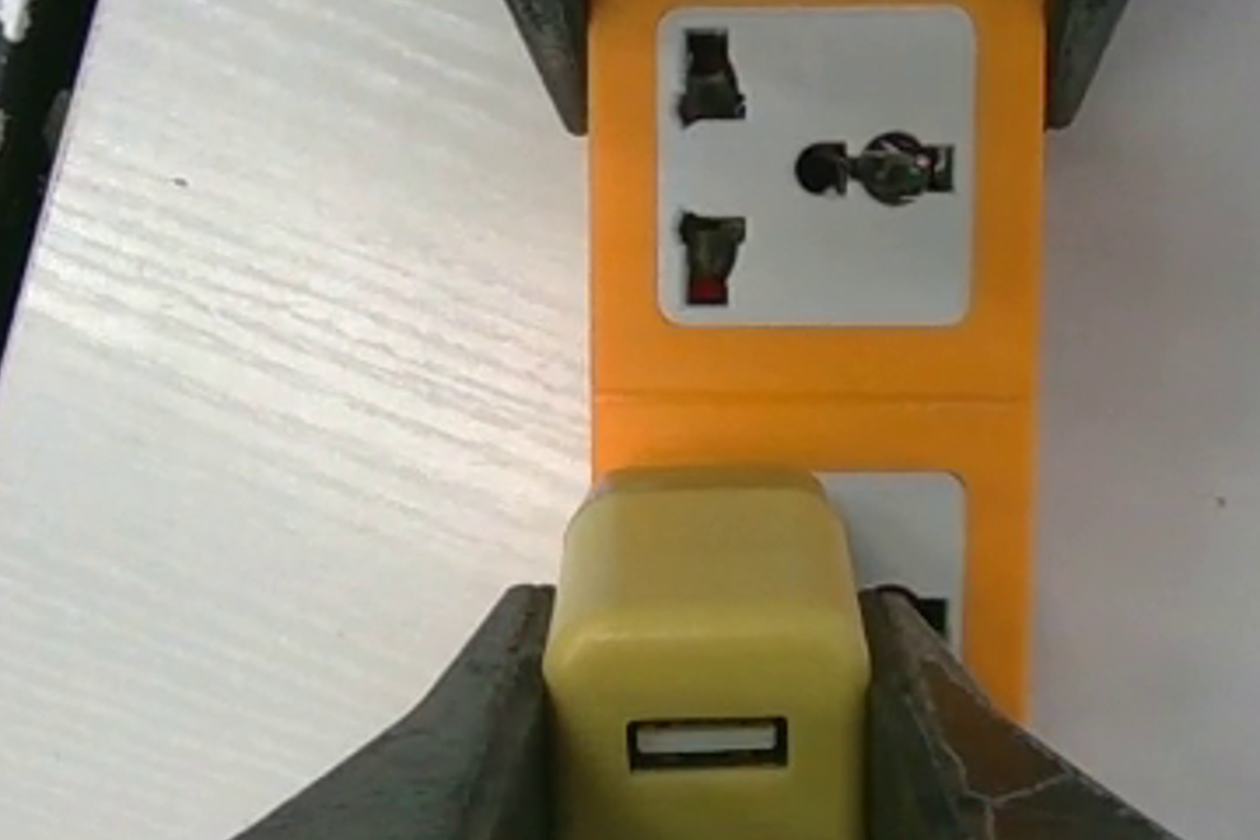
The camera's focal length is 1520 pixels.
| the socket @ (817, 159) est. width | 0.033 meters |
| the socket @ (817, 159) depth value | 0.160 meters |
